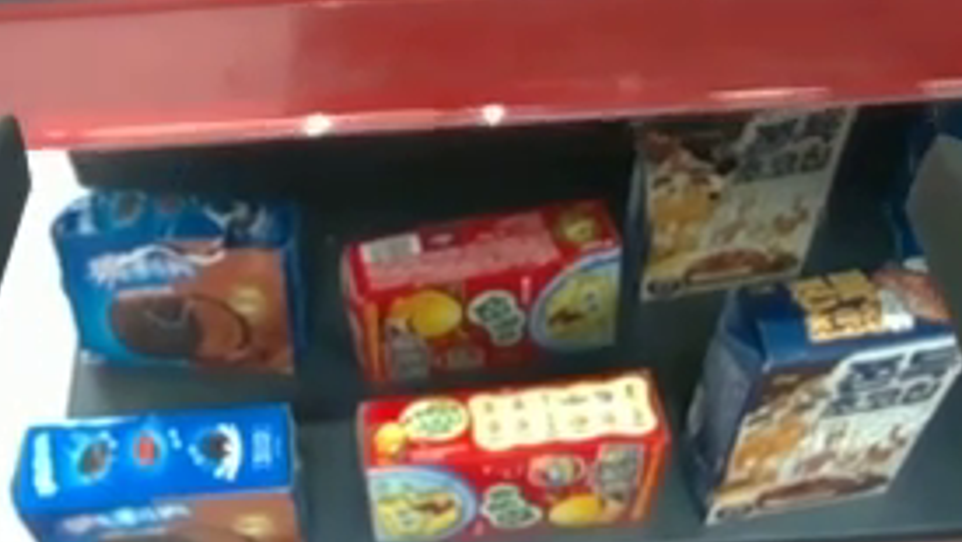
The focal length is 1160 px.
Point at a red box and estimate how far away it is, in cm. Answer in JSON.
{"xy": [484, 291], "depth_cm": 61.7}
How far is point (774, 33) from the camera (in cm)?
30.0
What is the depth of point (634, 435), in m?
0.564
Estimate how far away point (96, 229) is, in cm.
63.8
